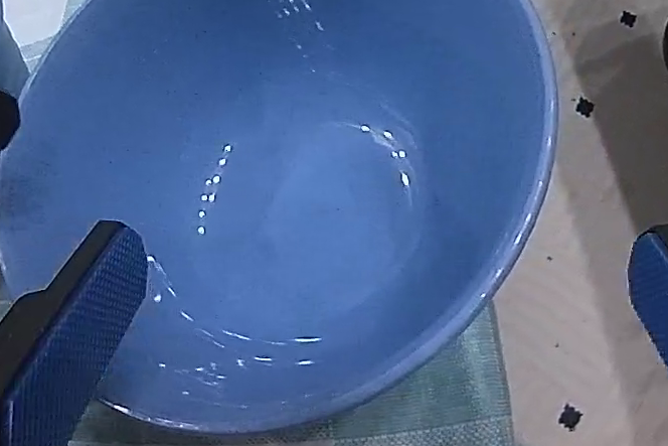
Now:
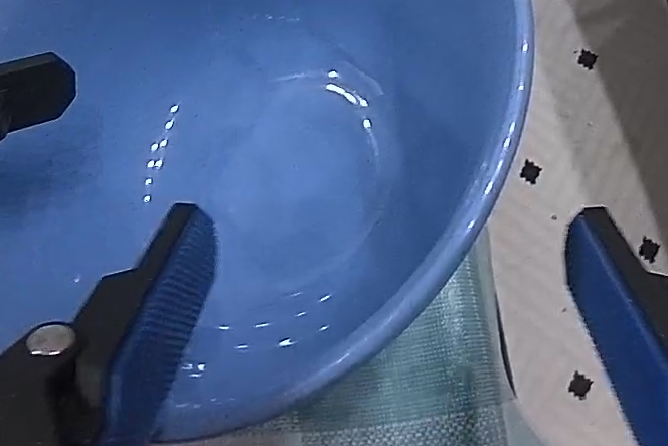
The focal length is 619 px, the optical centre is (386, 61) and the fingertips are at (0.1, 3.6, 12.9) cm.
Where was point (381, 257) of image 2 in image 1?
[414, 290]
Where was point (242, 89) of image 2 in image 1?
[289, 138]
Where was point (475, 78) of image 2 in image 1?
[503, 136]
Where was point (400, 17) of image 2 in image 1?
[431, 79]
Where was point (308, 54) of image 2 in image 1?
[342, 108]
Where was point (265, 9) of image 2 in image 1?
[311, 68]
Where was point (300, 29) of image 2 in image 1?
[335, 85]
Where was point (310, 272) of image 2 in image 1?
[345, 300]
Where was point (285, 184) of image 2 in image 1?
[322, 222]
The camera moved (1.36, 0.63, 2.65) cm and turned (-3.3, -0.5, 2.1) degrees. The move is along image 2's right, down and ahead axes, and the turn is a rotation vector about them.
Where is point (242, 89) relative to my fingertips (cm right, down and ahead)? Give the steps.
In image 1: (289, 138)
Lens distortion: small
Corrected for the turn = (289, 138) rotated by (3.3, 0.5, -2.1) degrees = (297, 105)
Shift in x = 297 - 242 = 55 px
Pixels from centre = 297 - 386 = -89 px
Depth = (focal length × move right - pixels from centre × move ahead) / shift = (619 × 1.36 - (-89) × 2.65) / 55 = (841.84 - (-235.85)) / 55 = 1077.69 / 55 = 19.6 cm
Right of the camera = (x - centre x) × depth / focal length = (242 - 386) × 19.6 / 619 = -4.6 cm
Down from the camera = (y - centre y) × depth / focal length = (89 - 61) × 19.6 / 619 = 0.9 cm
Offset = (right, down, depth) - fingertips = (-4.6, 0.9, 19.6) - (0.1, 3.6, 12.9) = (-4.7, -2.7, 6.7) cm
Between the fingers? no
